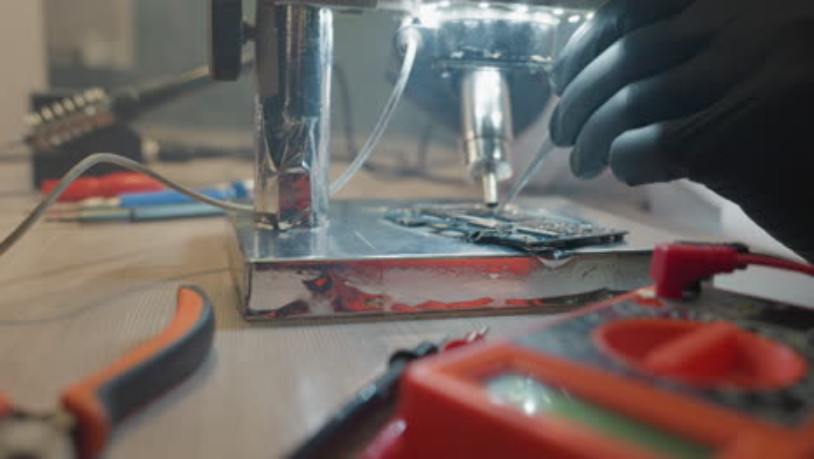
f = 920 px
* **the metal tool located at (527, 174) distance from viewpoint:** 446 mm
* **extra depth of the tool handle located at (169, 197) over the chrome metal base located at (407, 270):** 204 mm
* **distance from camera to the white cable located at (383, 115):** 421 mm
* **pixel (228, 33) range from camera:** 384 mm
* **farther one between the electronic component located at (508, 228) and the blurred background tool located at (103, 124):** the blurred background tool
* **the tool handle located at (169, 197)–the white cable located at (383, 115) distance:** 186 mm
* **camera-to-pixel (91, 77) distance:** 804 mm
